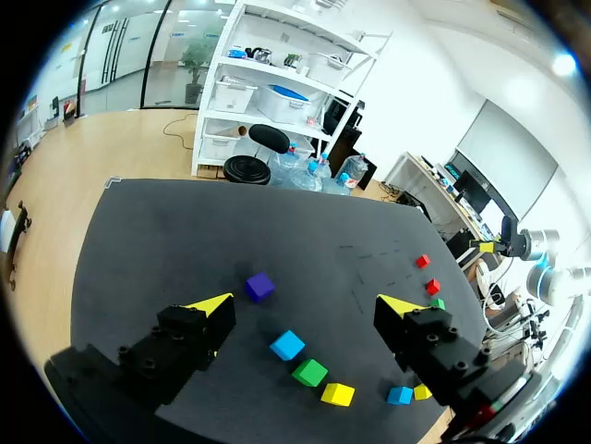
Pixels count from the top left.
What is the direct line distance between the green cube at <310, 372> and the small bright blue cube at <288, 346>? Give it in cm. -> about 4.7 cm
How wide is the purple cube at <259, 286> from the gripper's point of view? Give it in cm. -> about 3.8 cm
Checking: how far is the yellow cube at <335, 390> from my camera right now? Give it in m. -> about 0.187 m
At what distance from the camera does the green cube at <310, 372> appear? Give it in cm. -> about 19.7 cm
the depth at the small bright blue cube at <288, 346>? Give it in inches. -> about 8.4 in
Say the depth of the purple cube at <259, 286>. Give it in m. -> about 0.257 m
